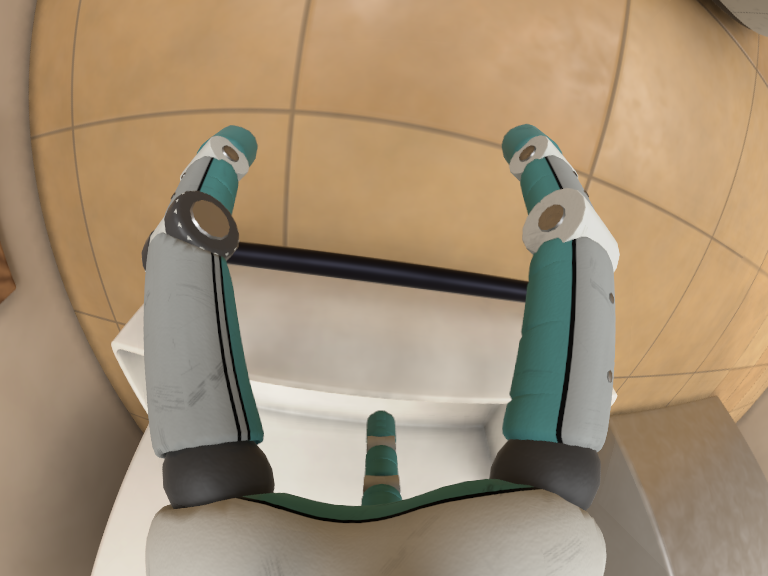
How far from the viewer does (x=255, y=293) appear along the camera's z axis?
10.84 inches

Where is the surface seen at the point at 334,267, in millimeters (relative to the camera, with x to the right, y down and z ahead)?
(-34, -14, 213)

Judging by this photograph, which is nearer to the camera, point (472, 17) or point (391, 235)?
point (472, 17)

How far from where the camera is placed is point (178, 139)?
11.53 inches

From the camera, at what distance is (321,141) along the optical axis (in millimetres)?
308

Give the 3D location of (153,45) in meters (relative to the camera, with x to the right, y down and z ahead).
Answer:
(-0.271, -0.285, 0.222)

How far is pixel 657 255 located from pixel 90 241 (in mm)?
931

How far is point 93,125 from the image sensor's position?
261 millimetres

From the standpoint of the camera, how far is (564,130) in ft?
0.966

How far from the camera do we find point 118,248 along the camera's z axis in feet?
1.202

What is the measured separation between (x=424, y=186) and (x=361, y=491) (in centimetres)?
40.6

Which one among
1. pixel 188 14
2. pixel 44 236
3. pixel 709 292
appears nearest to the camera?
pixel 188 14

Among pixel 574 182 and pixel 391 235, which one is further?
pixel 391 235

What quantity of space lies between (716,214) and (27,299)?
124.1 cm

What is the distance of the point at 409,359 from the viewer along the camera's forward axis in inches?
9.42

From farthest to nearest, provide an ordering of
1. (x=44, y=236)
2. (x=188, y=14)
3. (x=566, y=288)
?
(x=44, y=236) > (x=188, y=14) > (x=566, y=288)

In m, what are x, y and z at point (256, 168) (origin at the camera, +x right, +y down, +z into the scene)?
(-0.144, -0.135, 0.321)

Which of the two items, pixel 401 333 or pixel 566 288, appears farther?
pixel 401 333

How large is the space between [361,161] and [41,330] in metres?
0.654

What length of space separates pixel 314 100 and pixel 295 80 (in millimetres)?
31

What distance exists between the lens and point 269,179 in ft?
1.080

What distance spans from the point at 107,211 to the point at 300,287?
350mm

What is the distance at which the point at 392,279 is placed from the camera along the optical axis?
0.218 metres
